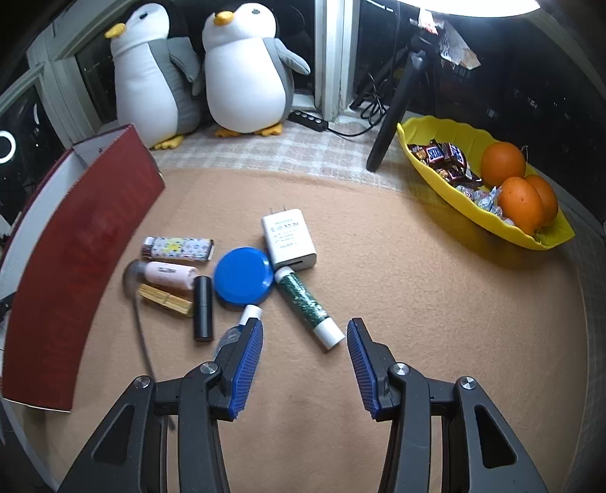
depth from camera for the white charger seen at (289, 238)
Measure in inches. 7.1 inches.
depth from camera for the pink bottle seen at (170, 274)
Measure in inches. 6.7 inches.
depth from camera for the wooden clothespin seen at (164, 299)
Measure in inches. 6.6 inches.
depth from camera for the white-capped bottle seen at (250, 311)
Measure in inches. 6.5 inches.
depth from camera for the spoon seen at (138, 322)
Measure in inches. 6.6 inches.
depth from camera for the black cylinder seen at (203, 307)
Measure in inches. 6.4 inches.
